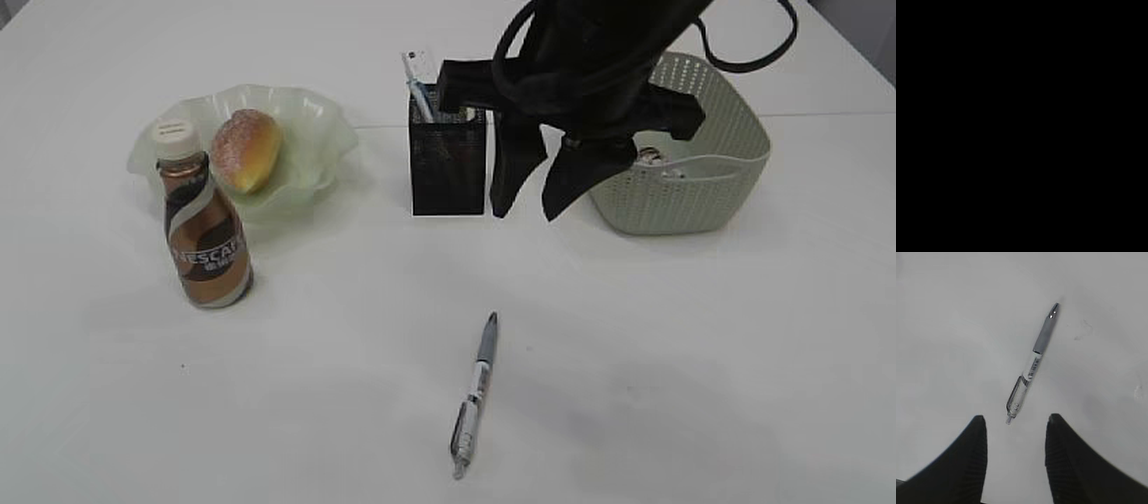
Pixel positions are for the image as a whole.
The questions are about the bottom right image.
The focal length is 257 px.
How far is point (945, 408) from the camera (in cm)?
34.2
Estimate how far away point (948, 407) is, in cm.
34.0
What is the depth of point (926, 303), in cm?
31.4
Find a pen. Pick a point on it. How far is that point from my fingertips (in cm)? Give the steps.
Where the fingertips would meet: at (1014, 422), depth ≈ 12.1 cm
Pen: at (1030, 369), depth ≈ 29.0 cm
Forward = object depth − fingertip depth = 29.0 − 12.1 = 16.9 cm
Right of the fingertips ≈ 1.6 cm
Down from the fingertips ≈ -2.4 cm
Distance = √(forward² + right² + down²) = √(16.9² + 1.6² + (-2.4)²) = 17.1 cm
